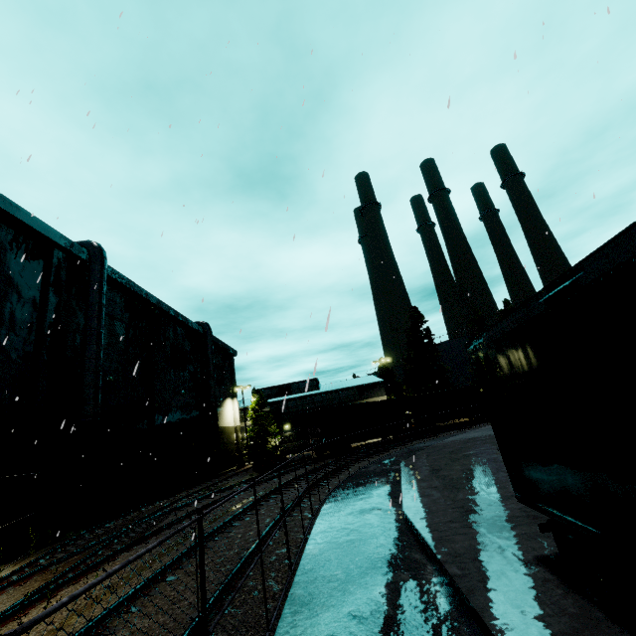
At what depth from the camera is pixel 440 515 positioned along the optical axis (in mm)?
8242

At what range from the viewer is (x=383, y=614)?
16.6 ft

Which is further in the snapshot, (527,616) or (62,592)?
(62,592)

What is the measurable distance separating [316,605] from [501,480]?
25.9 feet

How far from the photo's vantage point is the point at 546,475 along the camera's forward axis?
4.52 m

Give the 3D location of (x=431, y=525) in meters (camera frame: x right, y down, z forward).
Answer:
(2.75, 5.00, 7.67)

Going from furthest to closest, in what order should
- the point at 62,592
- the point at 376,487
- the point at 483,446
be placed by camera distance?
the point at 483,446
the point at 376,487
the point at 62,592

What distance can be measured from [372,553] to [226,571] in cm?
330

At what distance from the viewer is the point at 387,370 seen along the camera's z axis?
62438mm

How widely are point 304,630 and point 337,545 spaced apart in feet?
11.1

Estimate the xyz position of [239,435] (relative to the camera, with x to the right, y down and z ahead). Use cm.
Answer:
(-1063, 1605, 4334)

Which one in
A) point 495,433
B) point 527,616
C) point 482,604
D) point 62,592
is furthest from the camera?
point 62,592

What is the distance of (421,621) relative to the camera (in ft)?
16.4

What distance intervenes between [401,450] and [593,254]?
25333 millimetres

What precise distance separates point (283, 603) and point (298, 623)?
2.18 feet

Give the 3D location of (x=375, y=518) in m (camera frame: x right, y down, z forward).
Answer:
(1.71, 6.00, 9.52)

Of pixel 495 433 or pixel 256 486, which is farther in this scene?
pixel 256 486

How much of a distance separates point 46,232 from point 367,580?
850 inches

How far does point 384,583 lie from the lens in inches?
226

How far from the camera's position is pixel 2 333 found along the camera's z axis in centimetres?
1491

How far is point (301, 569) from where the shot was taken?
691cm

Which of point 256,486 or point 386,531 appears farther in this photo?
point 256,486

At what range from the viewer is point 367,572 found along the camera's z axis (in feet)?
20.5
